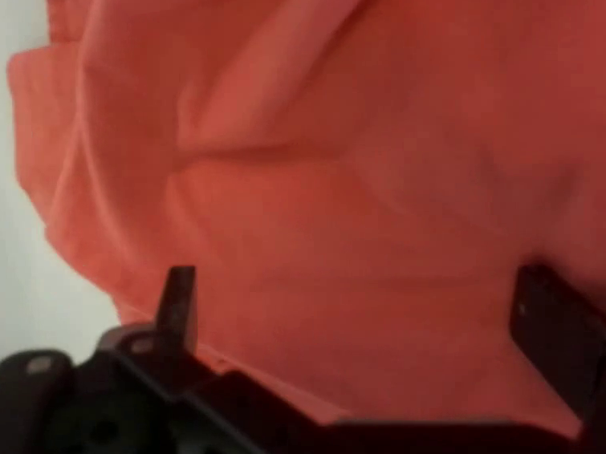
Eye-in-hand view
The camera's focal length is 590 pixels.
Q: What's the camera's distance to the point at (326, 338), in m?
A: 0.187 meters
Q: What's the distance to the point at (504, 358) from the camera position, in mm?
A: 168 millimeters
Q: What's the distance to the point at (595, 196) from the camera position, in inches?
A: 5.7 inches
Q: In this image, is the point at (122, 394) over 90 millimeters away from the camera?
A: yes
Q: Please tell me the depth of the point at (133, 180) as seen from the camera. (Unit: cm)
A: 19.2 centimeters
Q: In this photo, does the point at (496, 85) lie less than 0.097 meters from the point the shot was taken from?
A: no
